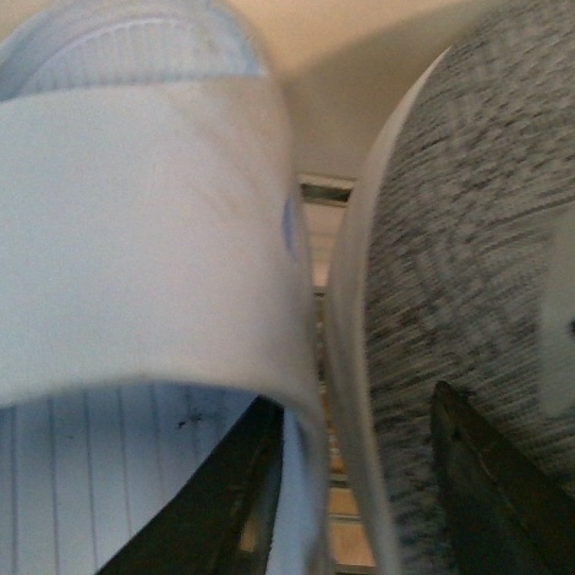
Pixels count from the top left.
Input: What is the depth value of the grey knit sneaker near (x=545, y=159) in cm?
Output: 10.4
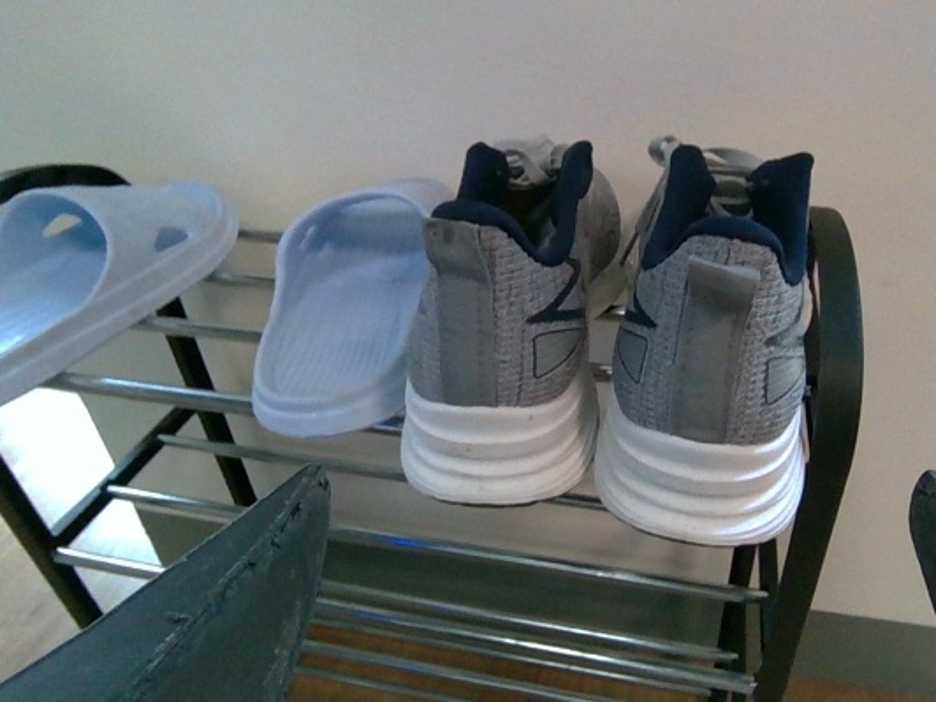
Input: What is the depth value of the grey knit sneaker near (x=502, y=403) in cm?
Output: 25.4
